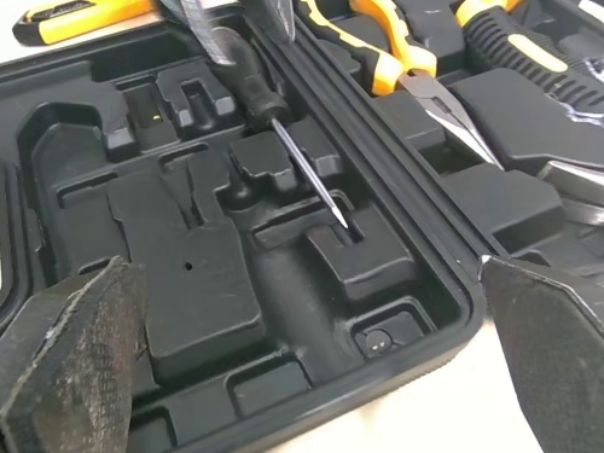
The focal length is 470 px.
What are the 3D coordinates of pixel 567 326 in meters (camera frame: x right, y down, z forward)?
(0.040, 0.015, 0.072)

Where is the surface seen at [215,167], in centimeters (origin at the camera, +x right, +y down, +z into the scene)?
(-3.7, -2.5, 20.0)

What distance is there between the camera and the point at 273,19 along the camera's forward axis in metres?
0.229

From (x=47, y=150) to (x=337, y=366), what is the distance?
6.66 inches

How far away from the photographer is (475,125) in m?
0.215

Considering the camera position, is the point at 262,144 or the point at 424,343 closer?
the point at 424,343

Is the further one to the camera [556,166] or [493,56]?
[493,56]

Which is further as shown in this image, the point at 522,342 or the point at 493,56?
the point at 493,56

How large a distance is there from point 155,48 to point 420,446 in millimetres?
231

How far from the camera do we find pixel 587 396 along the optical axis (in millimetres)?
67

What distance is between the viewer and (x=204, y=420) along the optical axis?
0.143 metres

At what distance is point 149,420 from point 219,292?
0.046 m

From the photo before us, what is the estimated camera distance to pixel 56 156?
0.715ft

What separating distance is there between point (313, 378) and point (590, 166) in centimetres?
14.2

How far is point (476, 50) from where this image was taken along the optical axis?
0.828 feet

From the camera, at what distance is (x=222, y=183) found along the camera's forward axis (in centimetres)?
19.4

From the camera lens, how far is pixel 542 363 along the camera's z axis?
0.078 m

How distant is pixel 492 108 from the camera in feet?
0.711

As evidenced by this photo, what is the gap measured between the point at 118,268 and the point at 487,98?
0.191 m

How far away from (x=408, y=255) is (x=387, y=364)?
4.7 centimetres

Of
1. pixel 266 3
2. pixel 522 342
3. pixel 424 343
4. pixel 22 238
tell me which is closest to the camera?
pixel 522 342

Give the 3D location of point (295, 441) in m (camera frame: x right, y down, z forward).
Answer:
(-0.002, 0.071, 0.154)

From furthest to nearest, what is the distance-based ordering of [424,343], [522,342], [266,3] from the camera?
[266,3]
[424,343]
[522,342]
